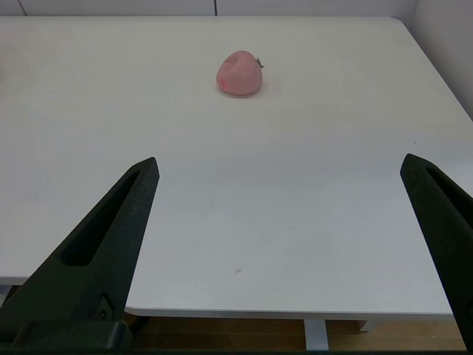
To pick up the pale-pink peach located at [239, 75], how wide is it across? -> About 57 millimetres.
